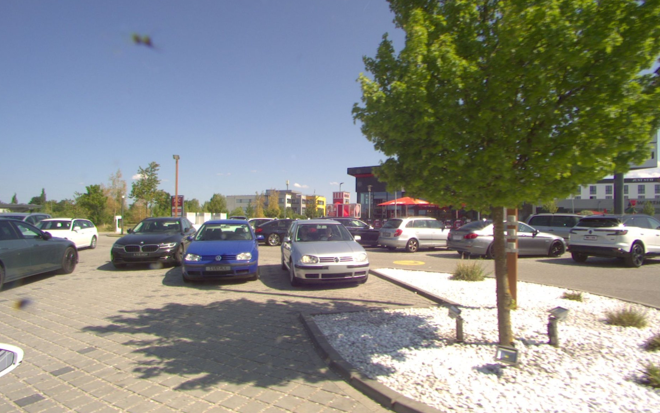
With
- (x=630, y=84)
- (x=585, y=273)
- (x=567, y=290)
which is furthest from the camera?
(x=585, y=273)

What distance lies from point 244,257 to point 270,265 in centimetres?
312

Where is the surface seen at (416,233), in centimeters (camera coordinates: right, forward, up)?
(370, 1493, -114)

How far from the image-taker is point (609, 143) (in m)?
2.67

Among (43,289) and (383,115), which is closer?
(383,115)

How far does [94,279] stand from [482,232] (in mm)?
12152

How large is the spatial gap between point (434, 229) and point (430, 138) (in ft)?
42.7

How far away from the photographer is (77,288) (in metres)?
7.31

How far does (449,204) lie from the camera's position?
11.3 feet

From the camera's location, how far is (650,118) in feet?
7.96

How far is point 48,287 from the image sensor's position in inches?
295

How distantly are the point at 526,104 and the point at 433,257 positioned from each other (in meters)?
11.2

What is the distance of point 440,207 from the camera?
10.8 feet

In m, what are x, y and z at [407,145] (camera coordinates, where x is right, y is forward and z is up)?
(0.73, 3.24, 0.54)

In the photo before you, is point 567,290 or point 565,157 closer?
point 565,157

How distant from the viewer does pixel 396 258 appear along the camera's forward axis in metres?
12.7

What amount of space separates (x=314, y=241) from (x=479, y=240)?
6.66 meters

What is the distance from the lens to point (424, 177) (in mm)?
3497

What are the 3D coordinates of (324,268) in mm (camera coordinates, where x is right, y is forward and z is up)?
(-103, 6762, -1157)

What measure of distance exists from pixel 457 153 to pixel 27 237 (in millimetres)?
9286

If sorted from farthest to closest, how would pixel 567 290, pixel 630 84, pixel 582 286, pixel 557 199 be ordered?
pixel 582 286 → pixel 567 290 → pixel 557 199 → pixel 630 84

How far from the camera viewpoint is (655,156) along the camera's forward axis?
303 cm

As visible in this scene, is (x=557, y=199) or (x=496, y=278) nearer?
(x=557, y=199)
